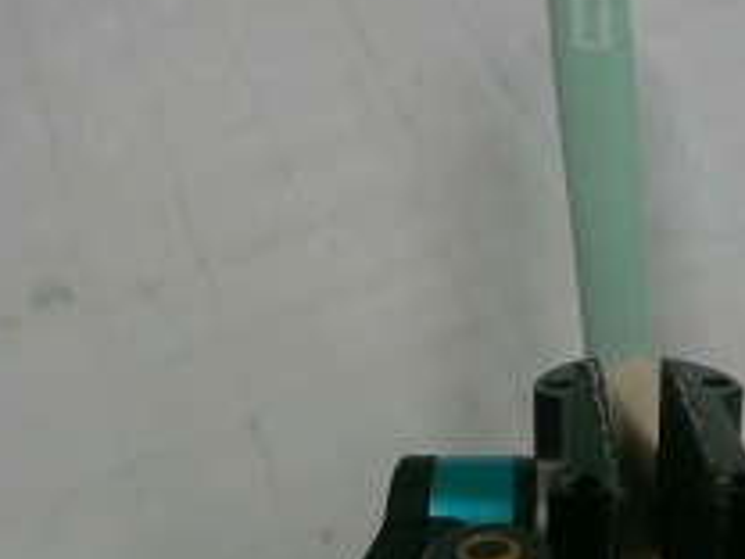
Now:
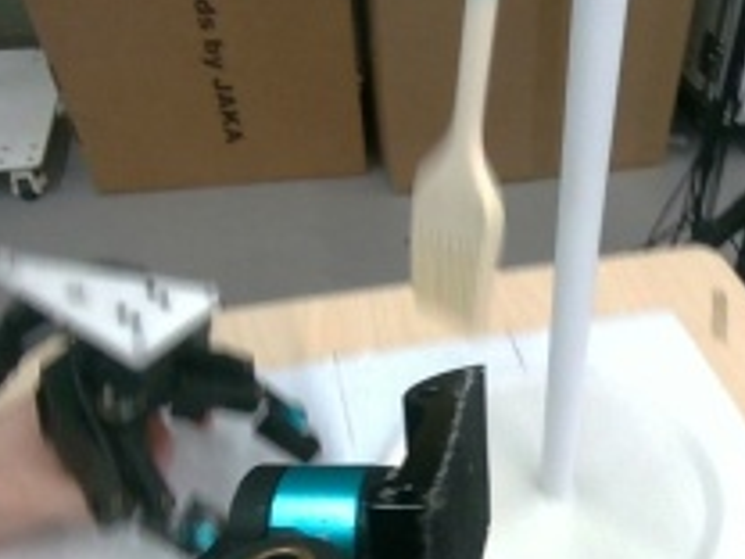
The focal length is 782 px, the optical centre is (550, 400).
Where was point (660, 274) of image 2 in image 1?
out of view
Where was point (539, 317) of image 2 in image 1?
out of view
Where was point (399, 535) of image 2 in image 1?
on the gripper
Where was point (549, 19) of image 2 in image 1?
out of view
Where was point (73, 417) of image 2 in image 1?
out of view
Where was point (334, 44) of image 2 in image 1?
out of view
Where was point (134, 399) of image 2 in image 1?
out of view
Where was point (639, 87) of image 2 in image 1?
out of view
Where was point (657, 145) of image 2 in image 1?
out of view
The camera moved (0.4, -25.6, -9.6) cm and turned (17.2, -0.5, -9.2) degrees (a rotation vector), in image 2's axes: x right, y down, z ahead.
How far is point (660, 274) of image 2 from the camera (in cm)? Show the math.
Same point in image 1: out of view, so can't triangulate
Estimated depth ~ 67.8 cm
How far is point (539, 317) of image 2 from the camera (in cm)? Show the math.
Same point in image 1: out of view, so can't triangulate
Estimated depth ~ 61.4 cm
